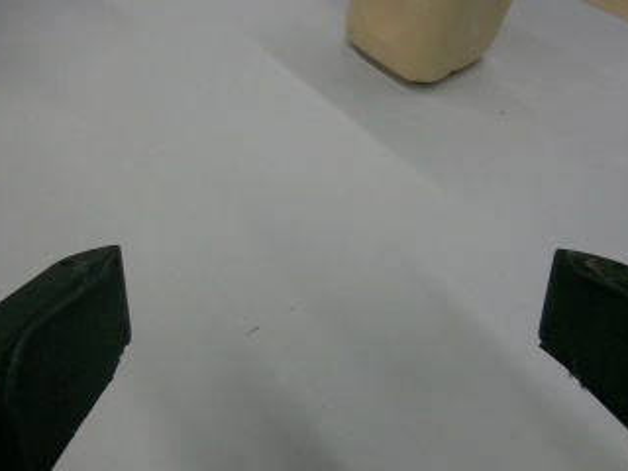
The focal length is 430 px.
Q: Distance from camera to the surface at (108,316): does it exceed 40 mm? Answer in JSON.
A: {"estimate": true}
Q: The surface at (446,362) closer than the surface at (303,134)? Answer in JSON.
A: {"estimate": true}
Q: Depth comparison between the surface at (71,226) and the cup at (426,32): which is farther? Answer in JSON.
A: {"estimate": "cup at (426,32)"}
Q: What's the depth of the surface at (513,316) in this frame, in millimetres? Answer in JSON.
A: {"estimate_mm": 192}
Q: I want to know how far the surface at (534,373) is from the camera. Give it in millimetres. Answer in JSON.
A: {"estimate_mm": 178}
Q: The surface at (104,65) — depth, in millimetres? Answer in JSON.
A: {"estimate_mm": 273}
